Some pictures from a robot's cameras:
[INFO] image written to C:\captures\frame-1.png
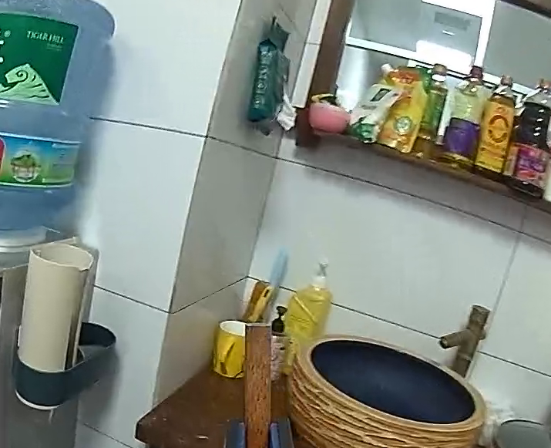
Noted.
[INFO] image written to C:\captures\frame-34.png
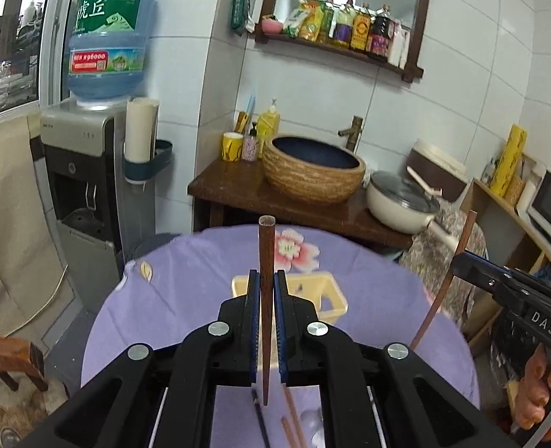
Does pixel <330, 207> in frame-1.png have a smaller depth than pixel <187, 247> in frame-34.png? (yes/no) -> no
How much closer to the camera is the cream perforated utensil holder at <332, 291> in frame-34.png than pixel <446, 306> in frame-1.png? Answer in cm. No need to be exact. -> 68 cm
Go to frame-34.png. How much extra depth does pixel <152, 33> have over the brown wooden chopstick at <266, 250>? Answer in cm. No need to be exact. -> 50 cm
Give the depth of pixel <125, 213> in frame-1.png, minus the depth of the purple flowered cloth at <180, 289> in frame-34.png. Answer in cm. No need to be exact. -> 32 cm
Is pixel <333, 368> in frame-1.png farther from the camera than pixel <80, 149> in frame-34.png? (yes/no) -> yes
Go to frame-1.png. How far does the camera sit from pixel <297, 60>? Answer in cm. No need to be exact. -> 106 cm
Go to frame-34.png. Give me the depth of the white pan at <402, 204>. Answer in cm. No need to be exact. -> 76 cm
